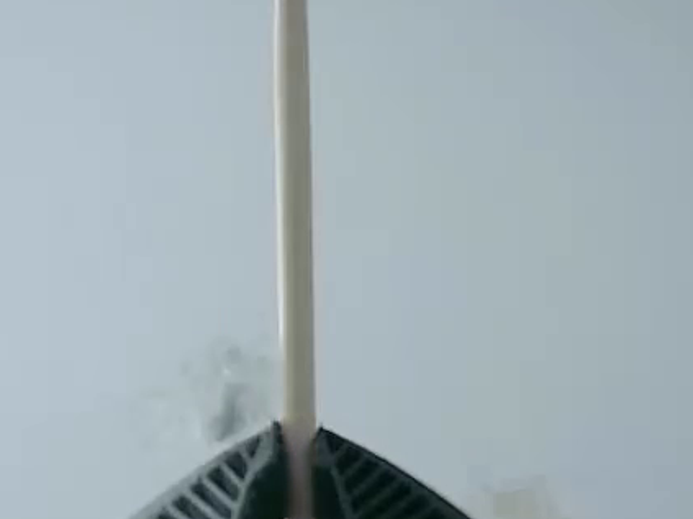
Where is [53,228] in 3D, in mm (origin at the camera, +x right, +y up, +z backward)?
(-205, 21, -526)

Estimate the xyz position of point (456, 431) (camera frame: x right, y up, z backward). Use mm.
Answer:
(71, -112, -473)

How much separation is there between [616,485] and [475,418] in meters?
0.097

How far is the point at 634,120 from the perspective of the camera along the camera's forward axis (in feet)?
1.690

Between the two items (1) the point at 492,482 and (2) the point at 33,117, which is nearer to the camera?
(1) the point at 492,482

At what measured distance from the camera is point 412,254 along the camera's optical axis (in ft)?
1.655

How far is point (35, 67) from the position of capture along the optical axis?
0.551 m

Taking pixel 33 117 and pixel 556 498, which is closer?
pixel 556 498

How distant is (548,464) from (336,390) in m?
0.144

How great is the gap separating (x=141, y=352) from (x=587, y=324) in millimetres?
299

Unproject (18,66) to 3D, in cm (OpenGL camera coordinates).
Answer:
(-23.7, 13.9, -55.2)

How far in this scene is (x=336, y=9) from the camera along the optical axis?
0.547m

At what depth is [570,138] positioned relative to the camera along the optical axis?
0.515m

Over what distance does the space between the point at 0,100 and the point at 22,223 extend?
9.3cm

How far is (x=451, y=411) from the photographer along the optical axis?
0.477 metres

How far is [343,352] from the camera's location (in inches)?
19.31

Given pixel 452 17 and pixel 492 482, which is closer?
pixel 492 482

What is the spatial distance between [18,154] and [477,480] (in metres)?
0.390

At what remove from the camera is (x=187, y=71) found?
1.778ft

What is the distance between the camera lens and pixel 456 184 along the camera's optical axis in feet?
1.686

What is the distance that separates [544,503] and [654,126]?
0.871 feet
